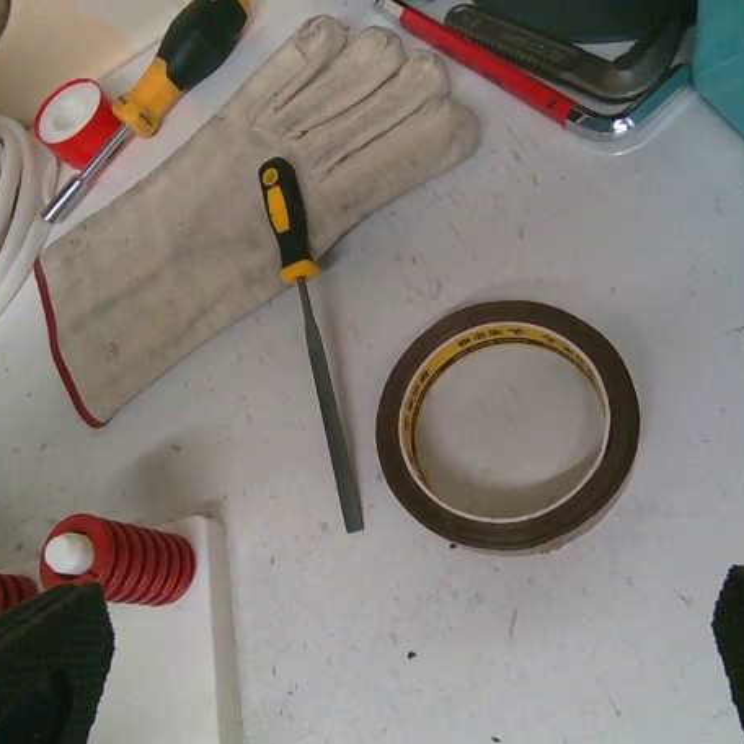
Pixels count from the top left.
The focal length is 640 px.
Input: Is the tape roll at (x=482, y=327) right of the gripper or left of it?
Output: right
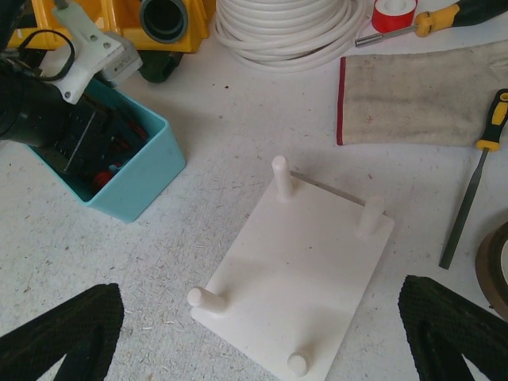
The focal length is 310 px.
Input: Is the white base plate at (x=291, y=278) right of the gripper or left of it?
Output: right
